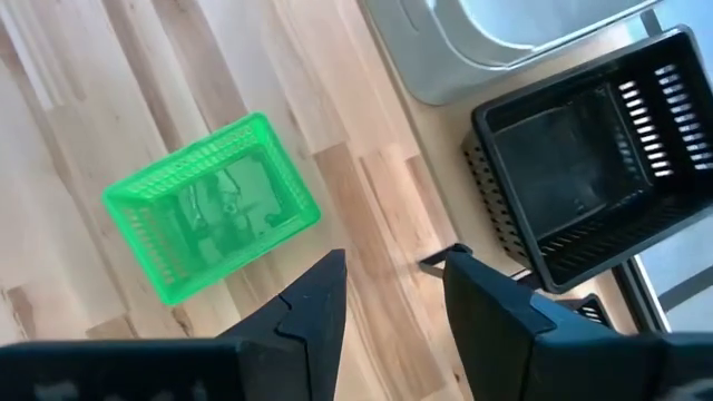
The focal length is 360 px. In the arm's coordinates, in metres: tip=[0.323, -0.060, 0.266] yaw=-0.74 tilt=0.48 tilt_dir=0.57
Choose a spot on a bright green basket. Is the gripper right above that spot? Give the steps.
Bright green basket: at (216, 204)
Spot straight below the gripper: (337, 245)
Offset right in the picture ≈ -0.123 m
Offset up in the picture ≈ 0.041 m
Picture right, in the arm's axes = (cos(yaw), sin(yaw)) = (cos(-0.74), sin(-0.74)) = (0.738, -0.674)
Picture up, in the arm's axes = (-sin(yaw), cos(yaw)) = (0.674, 0.738)
Move = offset right × picture right + offset up × picture up = -0.123 × (0.738, -0.674) + 0.041 × (0.674, 0.738) = (-0.063, 0.113) m
Goal = tip + move = (0.323, -0.060) + (-0.063, 0.113) = (0.260, 0.053) m
Distance to move = √((-0.063)² + 0.113²) = 0.129 m
Lined up (within 0.02 m)? 0.129 ≥ 0.02, so no
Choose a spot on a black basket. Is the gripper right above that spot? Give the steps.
Black basket: at (591, 150)
Spot straight below the gripper: (337, 245)
Offset right in the picture ≈ 0.174 m
Offset up in the picture ≈ 0.072 m
Picture right, in the arm's axes = (cos(yaw), sin(yaw)) = (cos(-0.74), sin(-0.74)) = (0.738, -0.674)
Picture up, in the arm's axes = (-sin(yaw), cos(yaw)) = (0.674, 0.738)
Move = offset right × picture right + offset up × picture up = 0.174 × (0.738, -0.674) + 0.072 × (0.674, 0.738) = (0.177, -0.064) m
Goal = tip + move = (0.323, -0.060) + (0.177, -0.064) = (0.500, -0.124) m
Distance to move = √(0.177² + (-0.064)²) = 0.188 m
Lined up (within 0.02 m)? 0.188 ≥ 0.02, so no
